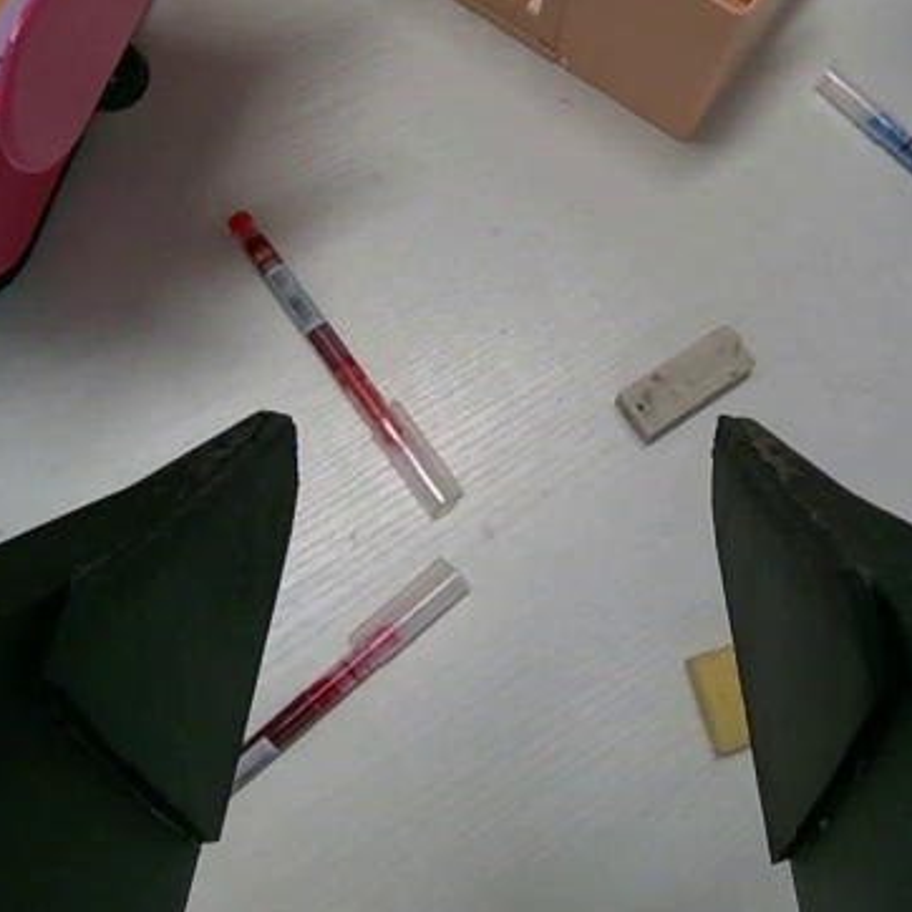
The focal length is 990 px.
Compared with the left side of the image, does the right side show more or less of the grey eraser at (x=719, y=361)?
more
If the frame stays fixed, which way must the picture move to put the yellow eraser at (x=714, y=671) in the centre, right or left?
left
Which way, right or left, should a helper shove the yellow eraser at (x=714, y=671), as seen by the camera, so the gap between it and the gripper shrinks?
left
